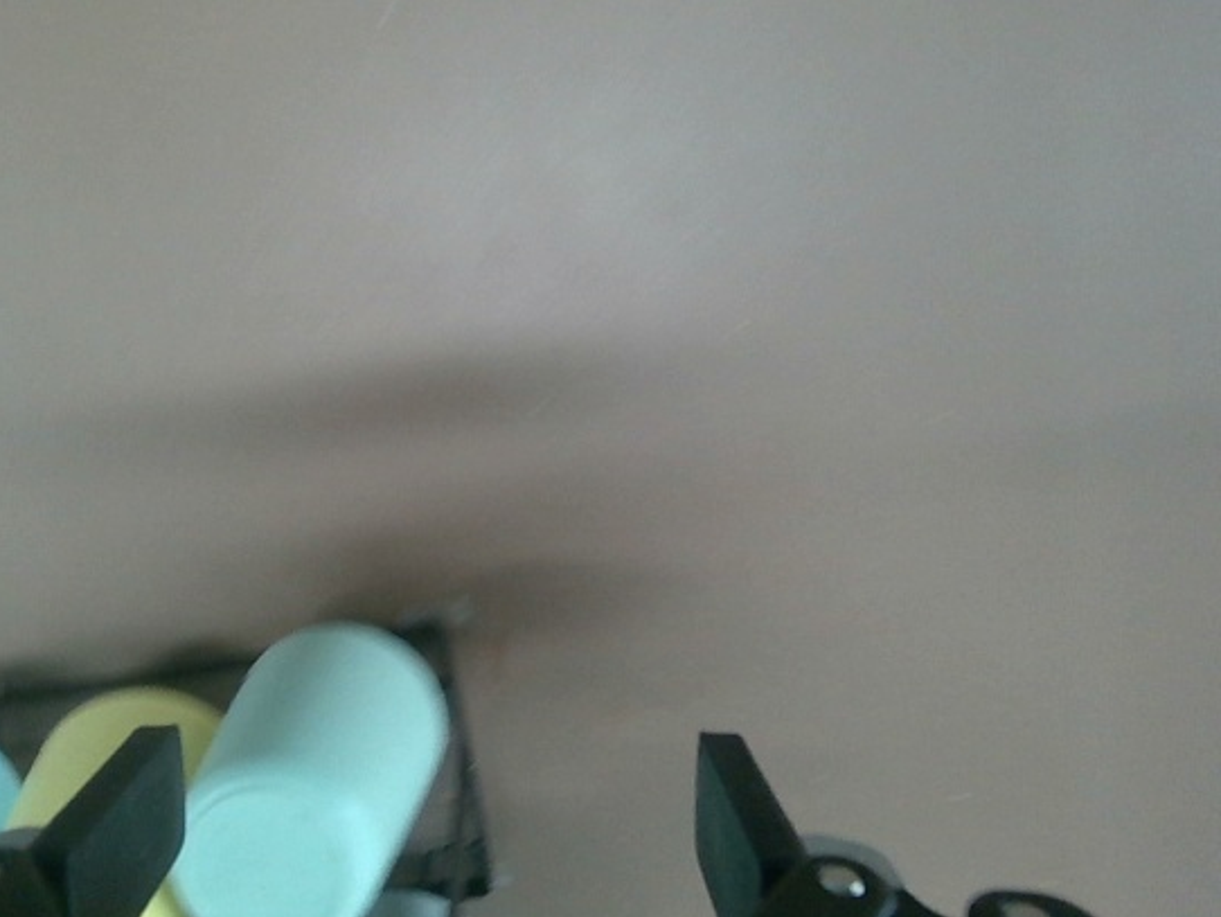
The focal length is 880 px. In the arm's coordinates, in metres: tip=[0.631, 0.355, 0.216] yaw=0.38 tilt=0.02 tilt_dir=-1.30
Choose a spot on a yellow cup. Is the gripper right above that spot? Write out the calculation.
Yellow cup: pixel (91, 733)
Going straight down, the gripper lands at: (477, 504)
Error right in the picture ≈ -0.131 m
Error up in the picture ≈ -0.058 m
Picture right, in the arm's axes = (cos(yaw), sin(yaw)) = (cos(0.38), sin(0.38)) = (0.929, 0.371)
Picture up, in the arm's axes = (-sin(yaw), cos(yaw)) = (-0.371, 0.929)
Move = error right × picture right + error up × picture up = -0.131 × (0.929, 0.371) + (-0.058) × (-0.371, 0.929) = (-0.100, -0.102) m
New position = tip + move = (0.631, 0.355) + (-0.100, -0.102) = (0.531, 0.253) m
Length of the move = √((-0.100)² + (-0.102)²) = 0.143 m
Lined up (within 0.02 m)? 0.143 ≥ 0.02, so no
